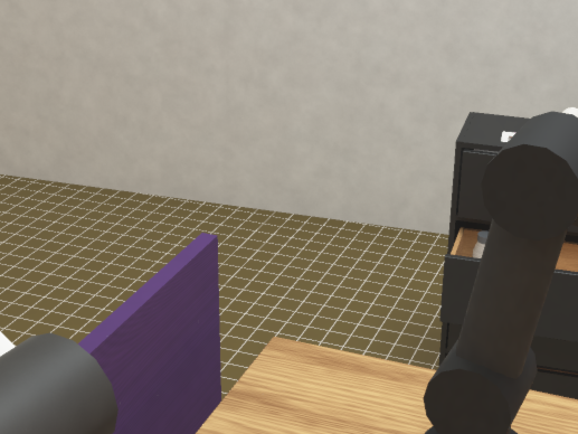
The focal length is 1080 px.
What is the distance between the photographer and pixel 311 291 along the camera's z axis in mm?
2918

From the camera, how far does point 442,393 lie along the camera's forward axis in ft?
3.199

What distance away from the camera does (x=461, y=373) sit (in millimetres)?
958

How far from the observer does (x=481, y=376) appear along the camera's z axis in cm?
94.9

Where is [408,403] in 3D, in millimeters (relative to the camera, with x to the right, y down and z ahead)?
(130, 202, 1166)

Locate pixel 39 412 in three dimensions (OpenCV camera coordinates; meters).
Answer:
(-0.119, 0.093, 0.528)

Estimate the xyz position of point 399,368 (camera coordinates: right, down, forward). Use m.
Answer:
(0.126, 0.173, 1.228)

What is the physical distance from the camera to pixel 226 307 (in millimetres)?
2841

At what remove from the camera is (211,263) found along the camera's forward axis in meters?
1.278

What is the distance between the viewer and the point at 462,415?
974 millimetres

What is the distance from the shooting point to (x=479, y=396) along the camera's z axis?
958 millimetres

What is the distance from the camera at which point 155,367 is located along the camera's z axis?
118.5 cm
